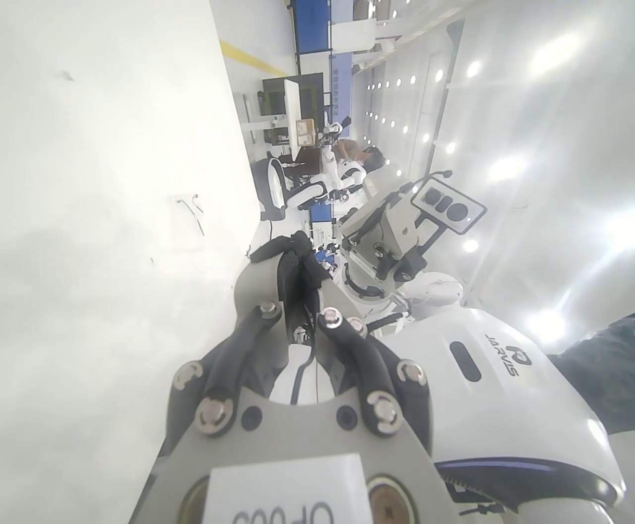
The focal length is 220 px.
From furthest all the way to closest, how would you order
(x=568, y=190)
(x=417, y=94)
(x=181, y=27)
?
(x=417, y=94) > (x=568, y=190) > (x=181, y=27)

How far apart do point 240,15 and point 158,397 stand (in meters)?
3.547

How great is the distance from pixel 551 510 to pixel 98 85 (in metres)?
0.775

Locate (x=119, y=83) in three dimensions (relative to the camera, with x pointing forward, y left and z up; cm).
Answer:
(28.0, 23.4, 22.4)

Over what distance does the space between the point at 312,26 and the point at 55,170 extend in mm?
6238

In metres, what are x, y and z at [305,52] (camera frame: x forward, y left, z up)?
(4.628, 0.002, 4.344)

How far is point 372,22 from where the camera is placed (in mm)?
4806

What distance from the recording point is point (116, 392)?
0.854 feet

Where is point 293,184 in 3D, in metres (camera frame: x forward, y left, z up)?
(2.831, 0.154, 0.967)

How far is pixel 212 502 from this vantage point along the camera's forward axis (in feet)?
0.149

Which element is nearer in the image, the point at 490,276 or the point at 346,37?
the point at 490,276

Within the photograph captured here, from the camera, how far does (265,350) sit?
0.280 feet

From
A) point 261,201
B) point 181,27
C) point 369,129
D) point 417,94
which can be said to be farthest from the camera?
point 369,129

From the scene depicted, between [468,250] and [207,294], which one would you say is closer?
[207,294]

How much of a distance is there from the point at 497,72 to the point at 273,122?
4.500m

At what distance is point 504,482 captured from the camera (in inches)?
12.27

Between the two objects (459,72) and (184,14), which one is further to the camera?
(459,72)

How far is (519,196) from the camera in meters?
3.630

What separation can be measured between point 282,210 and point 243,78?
147.4cm

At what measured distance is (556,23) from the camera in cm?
308.5

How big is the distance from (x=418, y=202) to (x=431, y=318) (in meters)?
0.333

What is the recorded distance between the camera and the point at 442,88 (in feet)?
15.583

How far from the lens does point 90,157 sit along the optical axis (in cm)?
24.2
